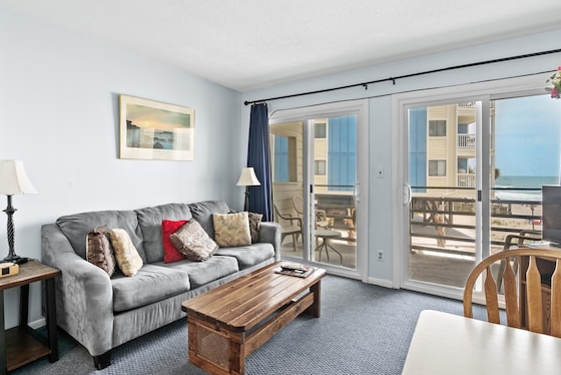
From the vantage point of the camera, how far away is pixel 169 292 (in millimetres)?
2413

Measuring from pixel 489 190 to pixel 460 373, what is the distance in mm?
2802

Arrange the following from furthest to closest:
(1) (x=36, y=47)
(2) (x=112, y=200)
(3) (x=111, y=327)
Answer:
(2) (x=112, y=200)
(1) (x=36, y=47)
(3) (x=111, y=327)

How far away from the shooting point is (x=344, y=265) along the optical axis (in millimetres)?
4042

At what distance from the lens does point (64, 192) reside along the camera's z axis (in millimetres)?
2717

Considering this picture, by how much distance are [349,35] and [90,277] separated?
9.32 ft

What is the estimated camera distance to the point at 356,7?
2.35 metres

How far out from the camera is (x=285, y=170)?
4.44m

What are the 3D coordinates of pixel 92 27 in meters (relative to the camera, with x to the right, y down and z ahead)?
(-1.65, -1.40, 2.64)

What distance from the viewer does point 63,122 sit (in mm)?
2686

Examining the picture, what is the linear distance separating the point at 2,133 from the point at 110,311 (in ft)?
5.28

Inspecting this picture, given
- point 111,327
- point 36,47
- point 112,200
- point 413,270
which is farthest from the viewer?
point 413,270

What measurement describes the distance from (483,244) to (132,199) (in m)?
3.61

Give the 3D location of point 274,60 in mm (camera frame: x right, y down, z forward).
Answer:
(-64, -1432, 3446)

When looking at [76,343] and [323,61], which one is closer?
[76,343]

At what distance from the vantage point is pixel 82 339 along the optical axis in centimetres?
209

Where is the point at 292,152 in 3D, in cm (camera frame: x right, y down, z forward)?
(16, -49, 437)

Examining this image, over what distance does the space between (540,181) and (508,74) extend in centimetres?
106

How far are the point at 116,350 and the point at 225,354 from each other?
85 centimetres

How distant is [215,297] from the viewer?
2.17 m

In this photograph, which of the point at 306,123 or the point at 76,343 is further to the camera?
the point at 306,123

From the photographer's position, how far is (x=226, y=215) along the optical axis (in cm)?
373

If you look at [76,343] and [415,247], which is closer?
[76,343]
